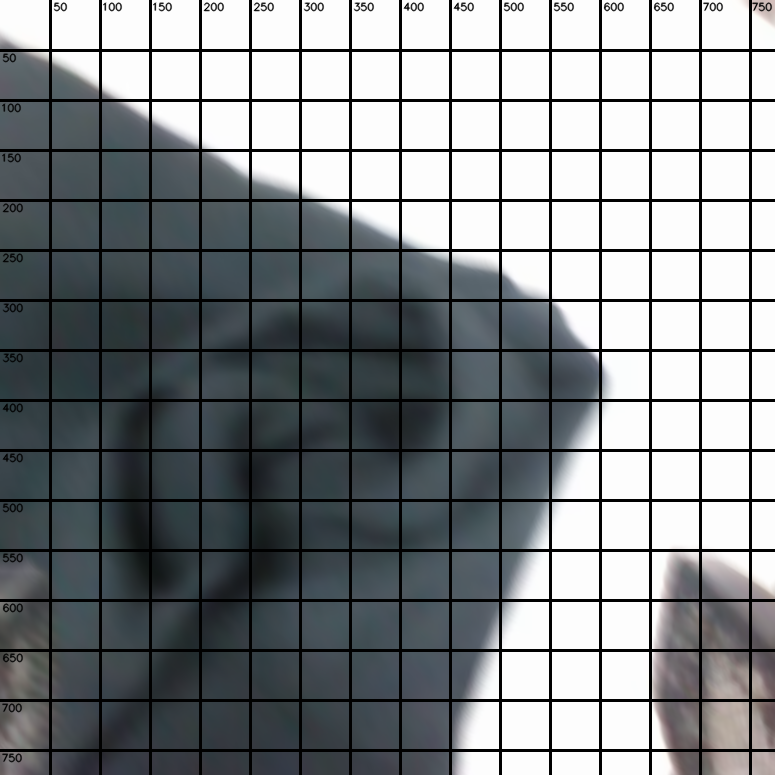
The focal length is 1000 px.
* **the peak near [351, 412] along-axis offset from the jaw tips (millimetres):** 179
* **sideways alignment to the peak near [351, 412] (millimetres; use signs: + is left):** -12
